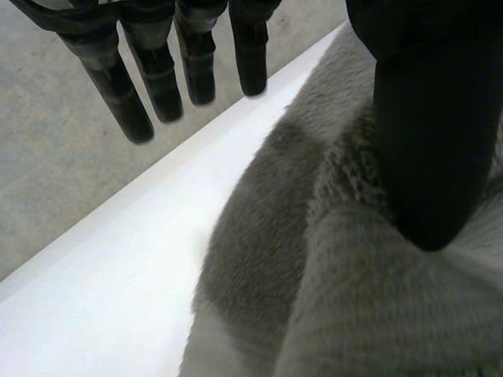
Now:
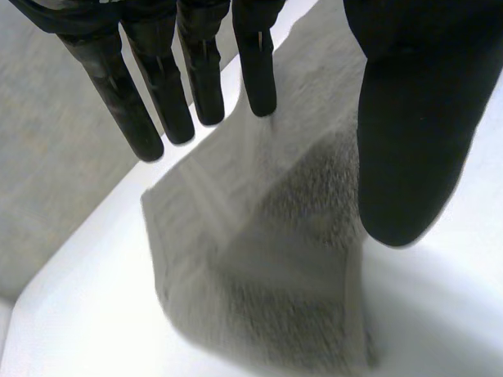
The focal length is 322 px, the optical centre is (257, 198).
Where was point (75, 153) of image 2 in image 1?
[75, 159]
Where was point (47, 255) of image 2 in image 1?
[29, 254]
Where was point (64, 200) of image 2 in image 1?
[55, 203]
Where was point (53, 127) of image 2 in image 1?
[58, 132]
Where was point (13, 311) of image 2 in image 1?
out of view
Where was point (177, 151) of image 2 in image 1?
[168, 177]
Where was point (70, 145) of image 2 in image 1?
[71, 151]
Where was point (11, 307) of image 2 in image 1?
out of view
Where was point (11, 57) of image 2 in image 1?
[30, 60]
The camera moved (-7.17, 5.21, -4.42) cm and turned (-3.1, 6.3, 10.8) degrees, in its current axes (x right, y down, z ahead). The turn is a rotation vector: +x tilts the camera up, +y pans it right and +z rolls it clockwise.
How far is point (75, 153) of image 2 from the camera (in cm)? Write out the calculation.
Same point in image 1: (75, 159)
Lens distortion: small
Without the rotation = (75, 159) rotated by (3.1, -6.3, -10.8) degrees = (18, 179)
Shift in x = 18 - 75 = -57 px
Pixels from centre = 18 - 257 = -239 px
Depth = (focal length * move right - pixels from centre * move ahead) / shift = (322 * (-7.17) - (-239) * (-4.42)) / (-57) = (-2308.74 - 1056.38) / (-57) = -3365.12 / (-57) = 59.0 cm
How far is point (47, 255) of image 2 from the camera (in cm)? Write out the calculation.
Same point in image 1: (29, 254)
Lens distortion: small
Without the rotation = (29, 254) rotated by (3.1, -6.3, -10.8) degrees = (-11, 289)
Shift in x = -11 - 47 = -58 px
Pixels from centre = -11 - 257 = -268 px
Depth = (focal length * move right - pixels from centre * move ahead) / shift = (322 * (-7.17) - (-268) * (-4.42)) / (-58) = (-2308.74 - 1184.56) / (-58) = -3493.3 / (-58) = 60.2 cm
